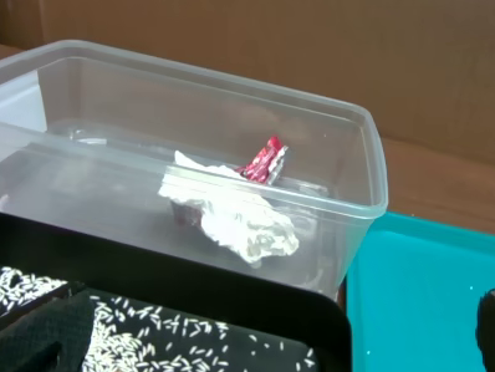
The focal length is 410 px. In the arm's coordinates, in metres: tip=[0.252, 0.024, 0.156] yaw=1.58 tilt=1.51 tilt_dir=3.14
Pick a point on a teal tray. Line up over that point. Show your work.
Teal tray: pixel (428, 265)
Spot straight below the gripper: below the image
Error right in the image ≈ 0.172 m
Error up in the image ≈ 0.215 m
Image right, in the arm's axes = (cos(yaw), sin(yaw)) = (cos(1.58), sin(1.58)) = (-0.009, 1.000)
Image up, in the arm's axes = (-sin(yaw), cos(yaw)) = (-1.000, -0.009)
Move = error right × image right + error up × image up = 0.172 × (-0.009, 1.000) + 0.215 × (-1.000, -0.009) = (-0.217, 0.170) m
New position = tip + move = (0.252, 0.024) + (-0.217, 0.170) = (0.035, 0.194) m
Length of the move = √((-0.217)² + 0.170²) = 0.276 m
Lined up already (within 0.02 m)? 0.276 ≥ 0.02, so no
